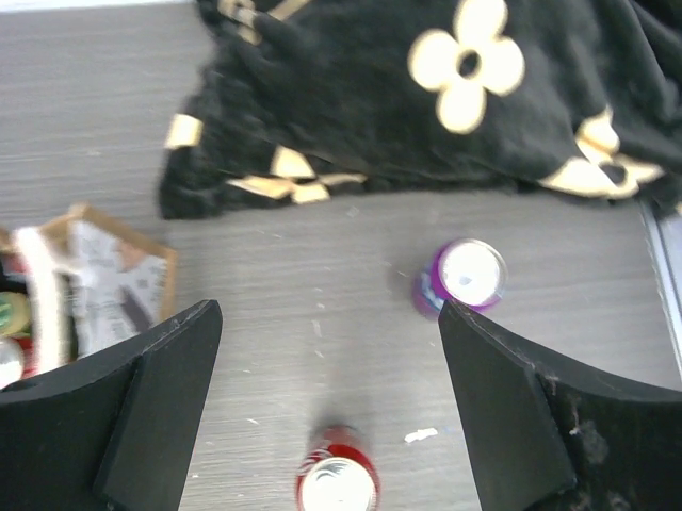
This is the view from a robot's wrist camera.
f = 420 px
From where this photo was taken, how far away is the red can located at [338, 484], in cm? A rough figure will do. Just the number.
31
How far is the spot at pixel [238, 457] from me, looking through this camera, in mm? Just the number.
418
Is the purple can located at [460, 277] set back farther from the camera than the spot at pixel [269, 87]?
No
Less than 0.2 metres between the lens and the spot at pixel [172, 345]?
Yes
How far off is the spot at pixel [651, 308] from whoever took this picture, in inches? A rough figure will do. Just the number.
18
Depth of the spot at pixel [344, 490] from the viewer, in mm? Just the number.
305
